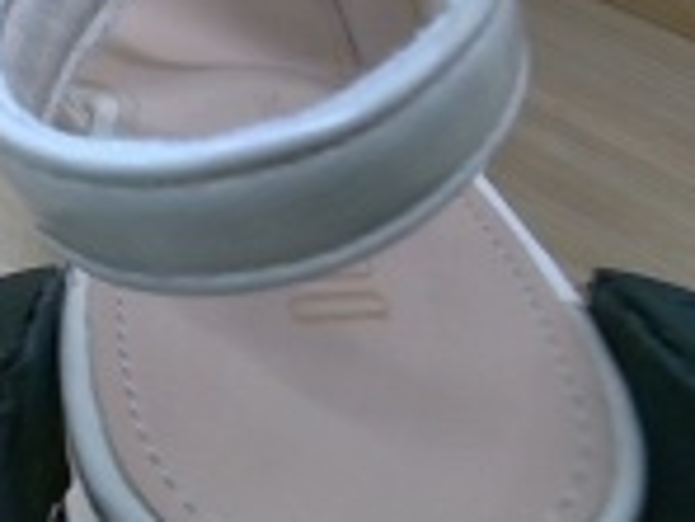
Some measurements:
Looking through the camera, the sandal at [298, 218] is about 7.8 cm away.
The camera sees the spot at [429, 458] at a depth of 8.8 cm.
The photo places the spot at [208, 261] at a depth of 7.9 cm.
Depth comparison of the spot at [279, 25] and the spot at [166, 453]: the farther is the spot at [279, 25].
The distance from the camera to the spot at [608, 439] is 9.0 cm.
Along the camera's viewing axis, the spot at [551, 96] is 21.6 cm out.
